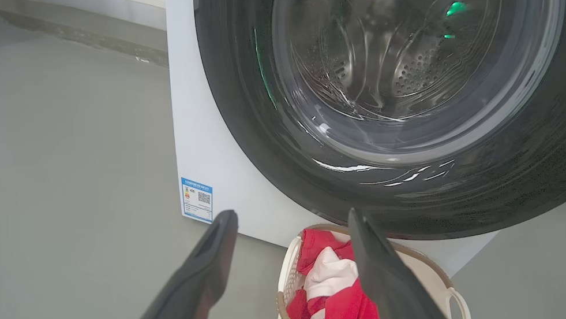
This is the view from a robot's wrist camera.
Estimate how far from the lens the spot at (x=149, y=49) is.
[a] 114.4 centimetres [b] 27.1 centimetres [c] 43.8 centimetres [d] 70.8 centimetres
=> a
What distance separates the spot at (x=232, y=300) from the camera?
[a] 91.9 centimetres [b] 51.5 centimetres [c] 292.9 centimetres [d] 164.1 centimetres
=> b
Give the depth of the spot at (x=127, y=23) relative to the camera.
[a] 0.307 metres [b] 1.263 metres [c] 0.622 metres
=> b
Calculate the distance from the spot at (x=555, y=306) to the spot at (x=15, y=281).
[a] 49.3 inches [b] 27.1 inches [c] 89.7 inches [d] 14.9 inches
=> a
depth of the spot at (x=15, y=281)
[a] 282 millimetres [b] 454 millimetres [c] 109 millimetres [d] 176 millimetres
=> b
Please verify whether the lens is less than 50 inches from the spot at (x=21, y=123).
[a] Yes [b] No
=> a
